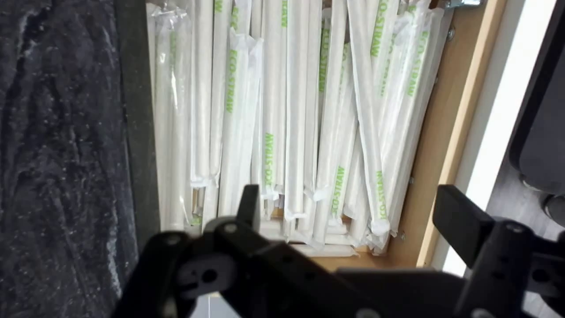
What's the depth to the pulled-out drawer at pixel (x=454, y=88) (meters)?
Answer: roughly 0.261 m
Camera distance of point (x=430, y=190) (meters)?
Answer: roughly 0.290 m
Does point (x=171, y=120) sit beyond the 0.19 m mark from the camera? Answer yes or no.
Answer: yes
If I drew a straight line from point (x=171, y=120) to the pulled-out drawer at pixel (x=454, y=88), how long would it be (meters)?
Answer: roughly 0.245 m
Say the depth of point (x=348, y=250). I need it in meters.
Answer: roughly 0.386 m
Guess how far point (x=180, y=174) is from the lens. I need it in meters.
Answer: roughly 0.323 m
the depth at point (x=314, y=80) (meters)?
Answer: roughly 0.298 m
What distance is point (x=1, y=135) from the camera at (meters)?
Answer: roughly 0.199 m
